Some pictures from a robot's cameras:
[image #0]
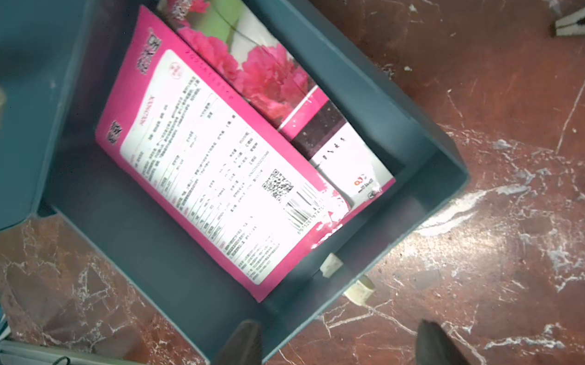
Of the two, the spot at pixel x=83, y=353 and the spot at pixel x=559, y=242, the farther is the spot at pixel x=83, y=353.
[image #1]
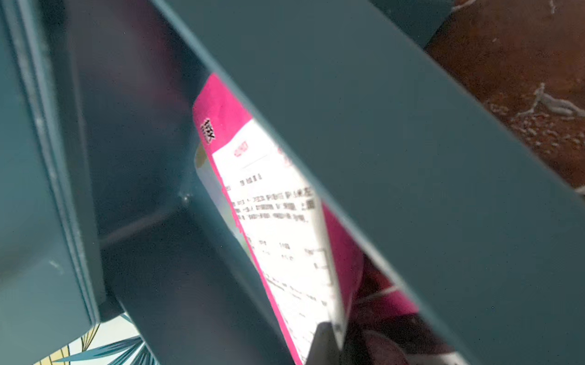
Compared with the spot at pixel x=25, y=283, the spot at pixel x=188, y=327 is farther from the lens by 7cm.
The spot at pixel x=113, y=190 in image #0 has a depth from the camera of 24cm.
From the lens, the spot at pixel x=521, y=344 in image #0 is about 23cm away.
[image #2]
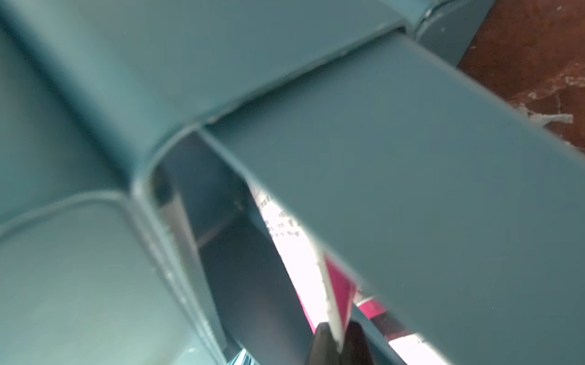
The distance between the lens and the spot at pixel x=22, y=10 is 7cm.
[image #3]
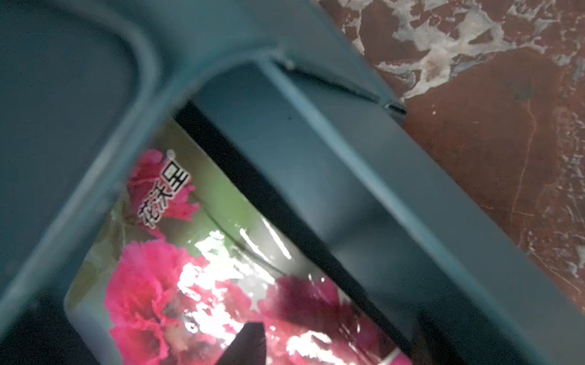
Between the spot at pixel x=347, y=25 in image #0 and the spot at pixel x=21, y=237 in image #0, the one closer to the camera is the spot at pixel x=347, y=25 in image #0.
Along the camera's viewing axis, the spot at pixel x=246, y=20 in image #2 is 7cm out.
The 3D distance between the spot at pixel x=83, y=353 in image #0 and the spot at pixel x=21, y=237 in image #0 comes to 19cm.
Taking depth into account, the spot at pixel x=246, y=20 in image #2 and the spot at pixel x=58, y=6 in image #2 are 4cm apart.
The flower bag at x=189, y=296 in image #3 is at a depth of 12cm.
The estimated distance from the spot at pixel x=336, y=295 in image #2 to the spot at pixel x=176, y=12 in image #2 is 7cm.
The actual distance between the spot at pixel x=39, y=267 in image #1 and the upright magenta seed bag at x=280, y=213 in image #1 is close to 7cm.
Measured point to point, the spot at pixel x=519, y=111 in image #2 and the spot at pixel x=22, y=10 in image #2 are 18cm apart.
